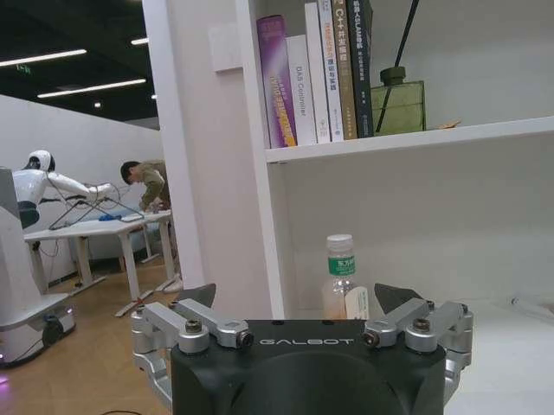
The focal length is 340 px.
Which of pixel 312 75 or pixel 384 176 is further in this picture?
pixel 384 176

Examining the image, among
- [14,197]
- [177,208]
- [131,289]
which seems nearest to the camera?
[177,208]

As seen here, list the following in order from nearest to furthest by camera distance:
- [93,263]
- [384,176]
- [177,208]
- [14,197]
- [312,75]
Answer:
1. [312,75]
2. [384,176]
3. [177,208]
4. [14,197]
5. [93,263]

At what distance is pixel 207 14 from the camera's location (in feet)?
2.335

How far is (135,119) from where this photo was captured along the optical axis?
598.0 centimetres

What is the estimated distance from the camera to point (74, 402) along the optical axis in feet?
5.726

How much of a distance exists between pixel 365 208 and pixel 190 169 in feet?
1.284

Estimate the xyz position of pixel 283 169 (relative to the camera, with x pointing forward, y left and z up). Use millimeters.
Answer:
(713, -11, 90)

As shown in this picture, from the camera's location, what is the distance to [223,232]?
76.9cm

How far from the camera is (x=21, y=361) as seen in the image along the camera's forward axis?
7.217ft

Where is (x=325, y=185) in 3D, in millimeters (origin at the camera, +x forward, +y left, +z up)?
(722, -100, 56)

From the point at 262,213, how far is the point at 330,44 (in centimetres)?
27.3

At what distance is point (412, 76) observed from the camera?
2.210 feet

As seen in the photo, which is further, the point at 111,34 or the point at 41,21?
the point at 111,34

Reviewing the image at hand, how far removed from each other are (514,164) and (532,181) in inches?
1.92

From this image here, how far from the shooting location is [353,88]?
515 millimetres

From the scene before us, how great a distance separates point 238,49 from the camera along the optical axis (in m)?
0.708

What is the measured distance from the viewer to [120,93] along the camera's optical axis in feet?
19.526

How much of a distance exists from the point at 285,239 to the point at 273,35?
340 mm

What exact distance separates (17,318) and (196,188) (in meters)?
2.210

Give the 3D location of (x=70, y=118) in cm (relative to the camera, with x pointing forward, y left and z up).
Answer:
(449.5, 276.4, 124.0)

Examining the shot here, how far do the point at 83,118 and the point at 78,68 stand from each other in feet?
5.556
